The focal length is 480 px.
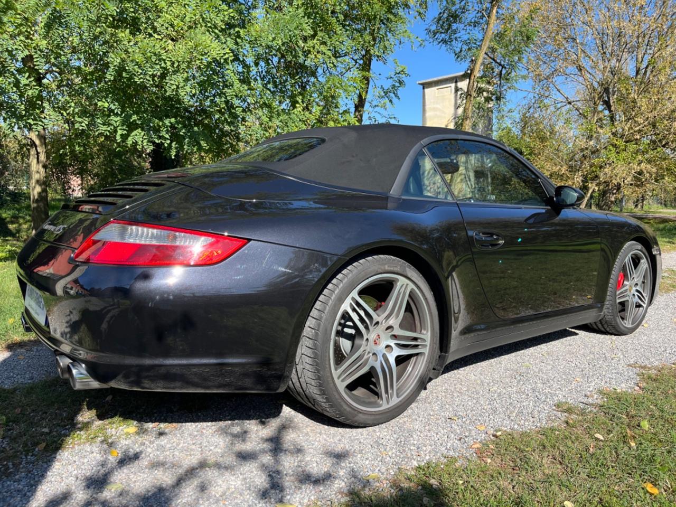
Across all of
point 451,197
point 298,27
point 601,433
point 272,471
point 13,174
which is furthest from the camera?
point 13,174

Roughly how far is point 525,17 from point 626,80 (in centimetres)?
380

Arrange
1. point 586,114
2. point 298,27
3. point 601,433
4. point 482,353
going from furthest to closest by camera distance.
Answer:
point 586,114, point 298,27, point 482,353, point 601,433

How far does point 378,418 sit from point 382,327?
0.44 metres

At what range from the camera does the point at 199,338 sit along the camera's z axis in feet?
6.06

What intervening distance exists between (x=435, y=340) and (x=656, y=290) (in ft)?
9.82

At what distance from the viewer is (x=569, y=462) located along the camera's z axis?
2.04 metres

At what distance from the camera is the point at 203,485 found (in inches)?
73.1

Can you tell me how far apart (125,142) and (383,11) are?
6891 millimetres

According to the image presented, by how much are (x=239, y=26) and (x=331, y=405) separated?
24.1ft

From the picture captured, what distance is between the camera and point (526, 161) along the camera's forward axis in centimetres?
350

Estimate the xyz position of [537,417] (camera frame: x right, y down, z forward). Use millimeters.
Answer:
(1044, 856, 2488)

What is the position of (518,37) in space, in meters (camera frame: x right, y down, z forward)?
(5.00, -6.00, 13.22)

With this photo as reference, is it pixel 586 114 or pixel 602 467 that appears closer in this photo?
pixel 602 467

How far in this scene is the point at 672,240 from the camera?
13055mm

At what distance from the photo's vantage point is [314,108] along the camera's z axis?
807 centimetres

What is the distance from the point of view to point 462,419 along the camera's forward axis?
246 centimetres

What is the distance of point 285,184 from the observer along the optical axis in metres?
2.28

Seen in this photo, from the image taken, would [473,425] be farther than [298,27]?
No

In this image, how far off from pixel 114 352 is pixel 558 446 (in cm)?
195

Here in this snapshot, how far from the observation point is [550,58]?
15.4m

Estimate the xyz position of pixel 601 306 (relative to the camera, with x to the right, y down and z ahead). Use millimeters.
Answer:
(2049, 412, 3701)

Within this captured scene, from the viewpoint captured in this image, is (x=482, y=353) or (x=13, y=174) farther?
(x=13, y=174)
